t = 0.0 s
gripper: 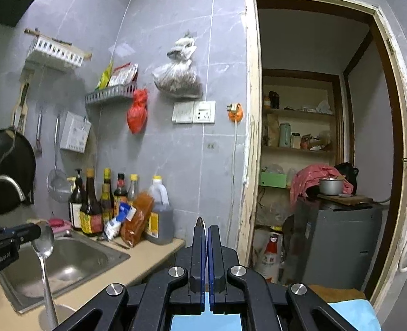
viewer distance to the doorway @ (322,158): 175cm
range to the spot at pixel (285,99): 190cm
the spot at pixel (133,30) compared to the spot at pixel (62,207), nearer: The spot at pixel (62,207)
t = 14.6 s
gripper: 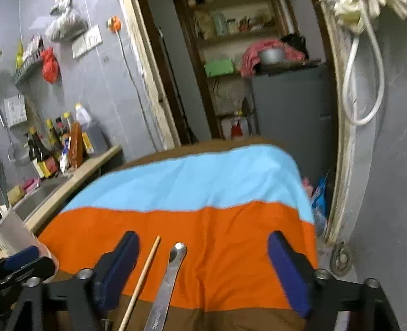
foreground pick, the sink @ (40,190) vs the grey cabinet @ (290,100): The sink
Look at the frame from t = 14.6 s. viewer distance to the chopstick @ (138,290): 18cm
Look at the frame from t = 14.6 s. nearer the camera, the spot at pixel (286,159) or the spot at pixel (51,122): The spot at pixel (286,159)
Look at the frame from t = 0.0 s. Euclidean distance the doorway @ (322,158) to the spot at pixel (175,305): 210cm
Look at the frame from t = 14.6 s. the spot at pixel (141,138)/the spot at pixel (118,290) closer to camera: The spot at pixel (118,290)
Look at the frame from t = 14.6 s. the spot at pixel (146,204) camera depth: 34cm
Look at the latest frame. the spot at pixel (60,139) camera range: 80cm
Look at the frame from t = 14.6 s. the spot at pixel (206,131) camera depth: 204cm
